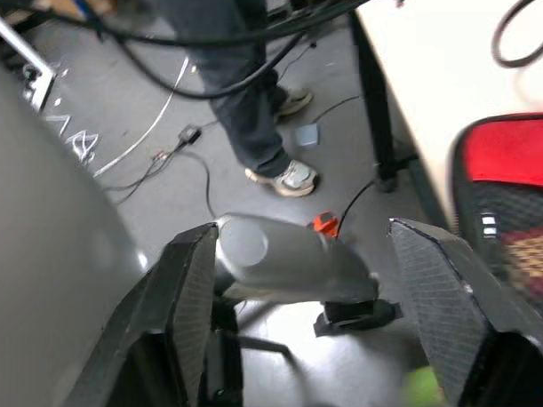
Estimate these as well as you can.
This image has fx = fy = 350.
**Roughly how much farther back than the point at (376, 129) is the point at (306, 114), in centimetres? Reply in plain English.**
Just about 45 centimetres.

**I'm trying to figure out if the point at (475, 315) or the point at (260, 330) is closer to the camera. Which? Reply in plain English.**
The point at (475, 315).

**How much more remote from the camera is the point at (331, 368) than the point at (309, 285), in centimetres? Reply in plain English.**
Something like 45 centimetres.

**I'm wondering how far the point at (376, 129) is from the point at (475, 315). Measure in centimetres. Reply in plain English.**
My estimate is 86 centimetres.

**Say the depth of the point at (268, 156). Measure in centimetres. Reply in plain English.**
The camera is 109 centimetres from the point at (268, 156).

